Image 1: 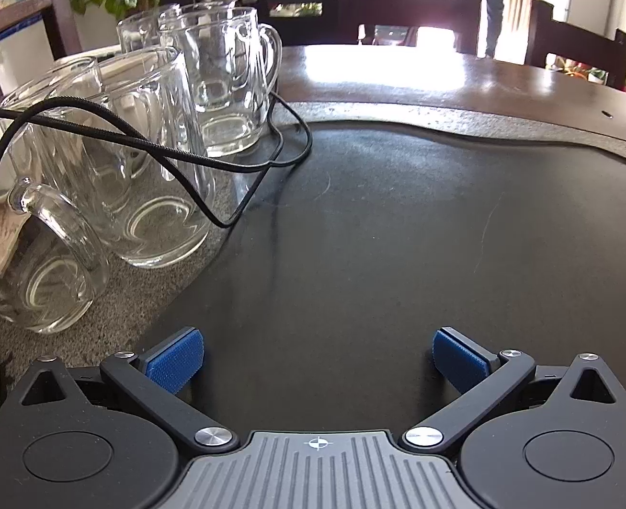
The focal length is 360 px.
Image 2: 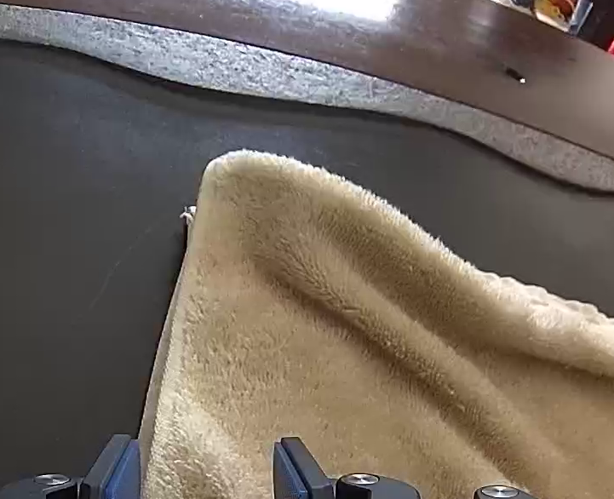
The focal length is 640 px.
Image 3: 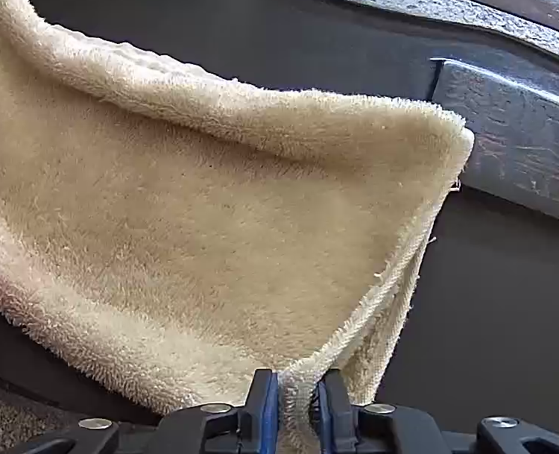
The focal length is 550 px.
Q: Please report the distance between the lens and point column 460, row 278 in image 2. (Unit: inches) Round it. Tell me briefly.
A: 9 in, roughly.
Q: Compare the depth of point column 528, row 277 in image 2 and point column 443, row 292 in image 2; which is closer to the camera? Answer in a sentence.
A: It's point column 443, row 292 in image 2.
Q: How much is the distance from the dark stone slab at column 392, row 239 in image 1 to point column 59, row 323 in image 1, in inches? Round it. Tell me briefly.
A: Close to 8 in.
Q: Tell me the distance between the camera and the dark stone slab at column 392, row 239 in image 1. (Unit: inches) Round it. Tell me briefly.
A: Estimated at 8 in.
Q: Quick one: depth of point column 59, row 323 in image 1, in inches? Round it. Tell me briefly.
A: Close to 6 in.
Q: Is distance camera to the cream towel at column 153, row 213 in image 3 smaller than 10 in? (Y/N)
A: Y
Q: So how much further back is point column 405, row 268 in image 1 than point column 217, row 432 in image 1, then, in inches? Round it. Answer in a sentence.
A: Point column 405, row 268 in image 1 sits 5 in further back.
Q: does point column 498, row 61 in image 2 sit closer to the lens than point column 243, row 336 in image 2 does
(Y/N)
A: N
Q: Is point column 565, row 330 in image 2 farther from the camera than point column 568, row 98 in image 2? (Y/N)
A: N
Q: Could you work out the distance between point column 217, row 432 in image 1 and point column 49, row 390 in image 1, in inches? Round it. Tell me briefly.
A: approx 2 in
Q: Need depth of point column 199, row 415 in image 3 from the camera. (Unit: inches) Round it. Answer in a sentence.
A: The depth is 4 in.
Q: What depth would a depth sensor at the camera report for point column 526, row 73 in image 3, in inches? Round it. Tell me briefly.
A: Estimated at 12 in.
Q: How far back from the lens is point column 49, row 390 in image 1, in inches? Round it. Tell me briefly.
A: Around 3 in.
